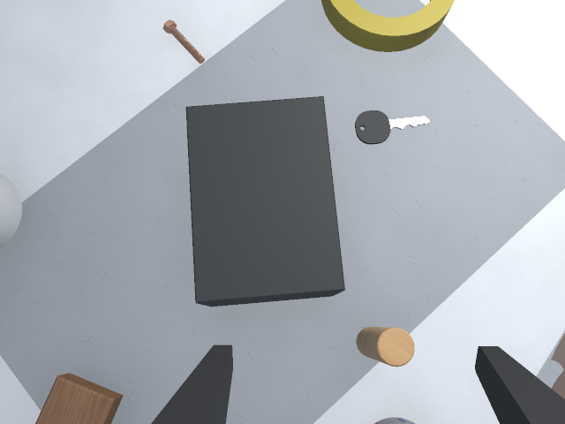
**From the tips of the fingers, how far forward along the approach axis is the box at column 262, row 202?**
About 17.7 cm.

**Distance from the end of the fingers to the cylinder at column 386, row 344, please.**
About 15.9 cm.

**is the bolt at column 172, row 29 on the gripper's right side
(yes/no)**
no

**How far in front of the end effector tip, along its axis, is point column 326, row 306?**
Looks like 20.5 cm.

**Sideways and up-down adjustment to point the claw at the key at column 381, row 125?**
Correction is 5.5 cm right and 0.4 cm up.

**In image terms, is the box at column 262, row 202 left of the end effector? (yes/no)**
yes

